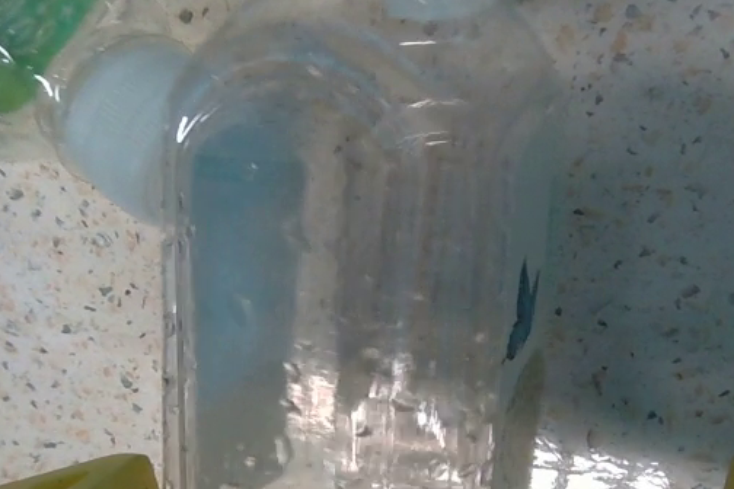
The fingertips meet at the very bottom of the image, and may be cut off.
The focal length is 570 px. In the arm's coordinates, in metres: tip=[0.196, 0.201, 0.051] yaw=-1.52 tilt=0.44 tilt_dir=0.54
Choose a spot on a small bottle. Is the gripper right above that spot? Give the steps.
Small bottle: pixel (67, 57)
Going straight down, the gripper lands at: (475, 407)
Gap right in the image ≈ -0.105 m
Gap up in the image ≈ 0.086 m
Image right, in the arm's axes = (cos(yaw), sin(yaw)) = (cos(-1.52), sin(-1.52)) = (0.051, -0.999)
Image up, in the arm's axes = (-sin(yaw), cos(yaw)) = (0.999, 0.051)
Move = gap right × image right + gap up × image up = -0.105 × (0.051, -0.999) + 0.086 × (0.999, 0.051) = (0.081, 0.109) m
New position = tip + move = (0.196, 0.201) + (0.081, 0.109) = (0.277, 0.310) m
Distance to move = √(0.081² + 0.109²) = 0.136 m
Lined up (within 0.02 m)? 0.136 ≥ 0.02, so no
